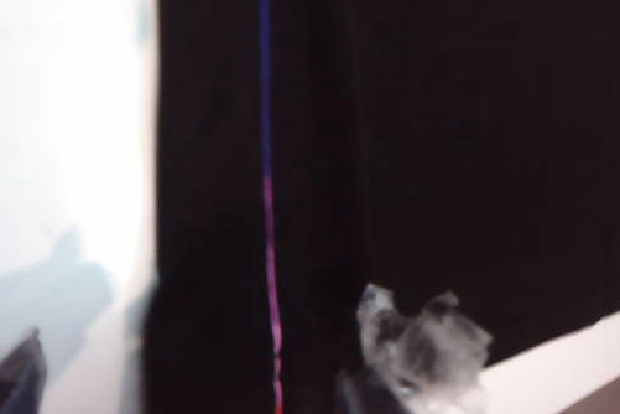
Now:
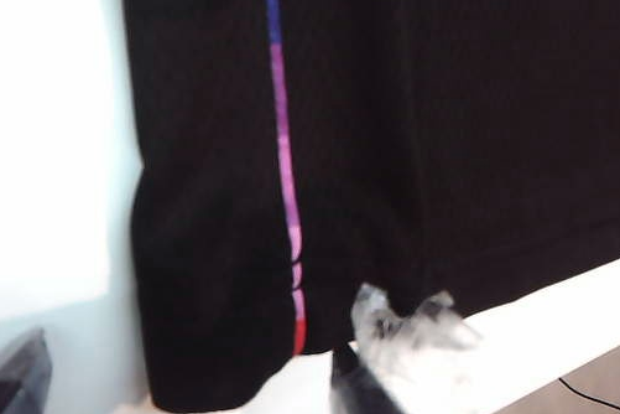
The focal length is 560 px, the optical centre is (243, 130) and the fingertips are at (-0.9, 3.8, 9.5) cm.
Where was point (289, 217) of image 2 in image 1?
[272, 317]
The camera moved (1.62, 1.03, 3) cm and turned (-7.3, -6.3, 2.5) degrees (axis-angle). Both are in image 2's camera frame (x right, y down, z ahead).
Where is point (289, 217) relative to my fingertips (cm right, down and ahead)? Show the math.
Match in image 1: (272, 317)
Lens distortion: small
With the camera's turn undone = (272, 317) rotated by (7.3, 6.3, -2.5) degrees = (339, 240)
Disparity in x = 339 - 289 = 50 px
Pixels from centre = 339 - 243 = 96 px
Depth = (focal length * move right - pixels from centre * move ahead) / disparity = (560 * 1.62 - 96 * 3) / 50 = (907.2 - 288) / 50 = 619.2 / 50 = 12.4 cm
Right of the camera = (x - centre x) * depth / focal length = (289 - 243) * 12.4 / 560 = 1.0 cm
Down from the camera = (y - centre y) * depth / focal length = (217 - 130) * 12.4 / 560 = 1.9 cm
From the fingertips = (right, down, depth) - fingertips = (1.0, 1.9, 12.4) - (-0.9, 3.8, 9.5) = (1.9, -1.9, 2.9) cm
Would closing now pinch that exact spot? no
